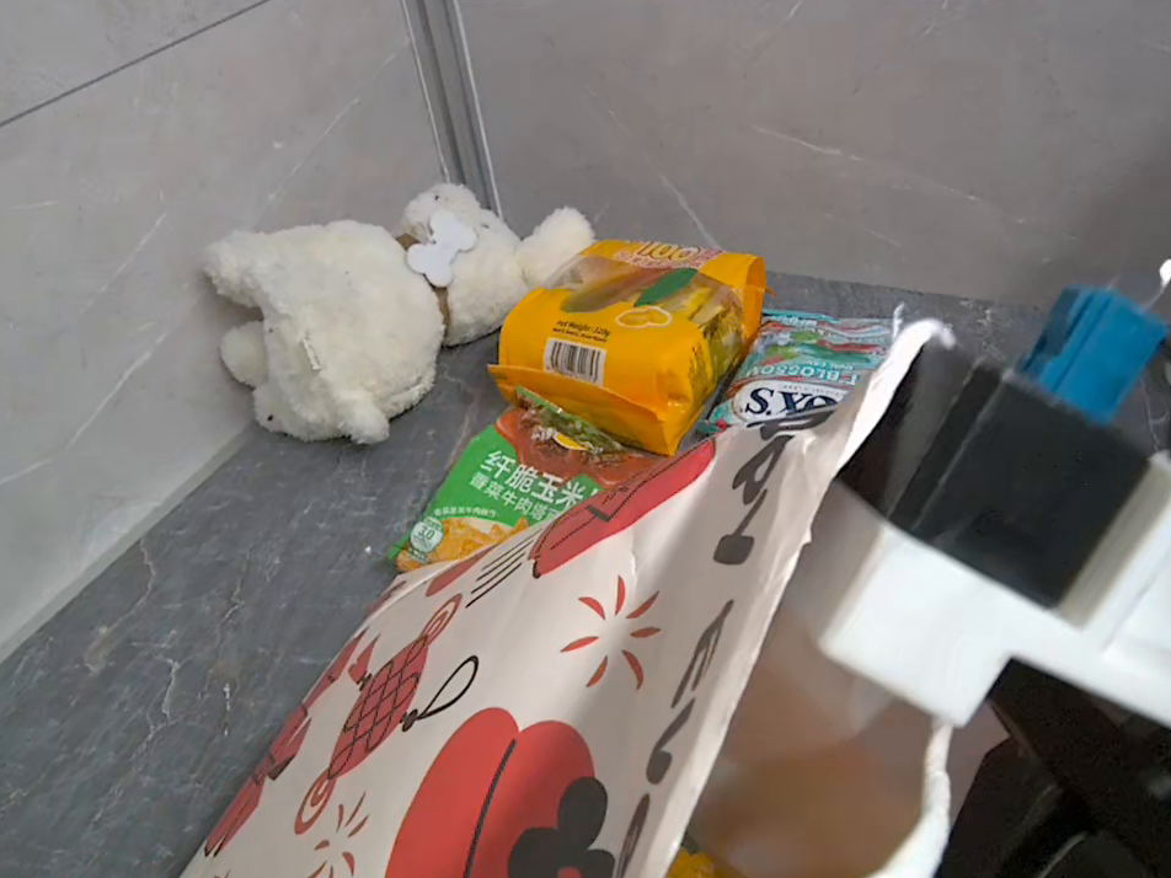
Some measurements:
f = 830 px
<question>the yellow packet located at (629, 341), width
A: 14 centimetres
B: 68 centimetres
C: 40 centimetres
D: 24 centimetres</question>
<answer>A</answer>
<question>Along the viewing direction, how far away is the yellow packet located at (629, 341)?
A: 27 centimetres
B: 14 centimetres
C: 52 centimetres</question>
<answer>C</answer>
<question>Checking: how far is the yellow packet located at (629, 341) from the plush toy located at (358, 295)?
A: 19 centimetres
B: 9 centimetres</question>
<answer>A</answer>
